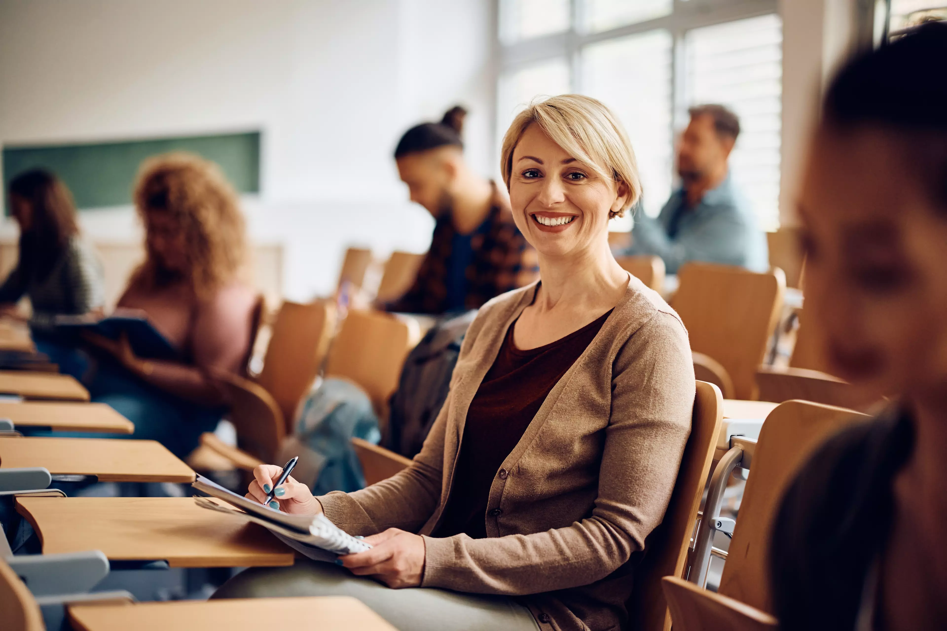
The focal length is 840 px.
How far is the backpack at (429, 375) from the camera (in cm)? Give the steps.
Opposite edges: (463, 312), (406, 457)
True span ≈ 40.9 cm
Span in pixels = √((463 - 406)² + (457 - 312)²) = 156 px
Distance from the camera = focal length × true span / span in pixels = 840 × 40.9 / 156 = 220.2 cm
